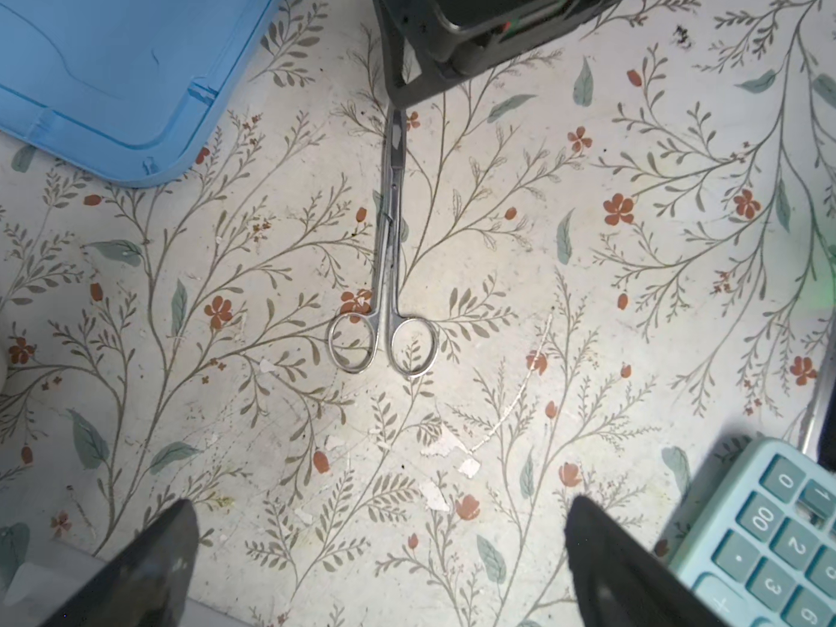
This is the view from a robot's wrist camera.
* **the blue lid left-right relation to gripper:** Left.
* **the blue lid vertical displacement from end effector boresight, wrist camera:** Up: 9.4 centimeters.
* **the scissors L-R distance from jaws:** Right: 0.6 centimeters.
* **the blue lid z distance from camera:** 23.8 centimeters.
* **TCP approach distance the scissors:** 14.8 centimeters.
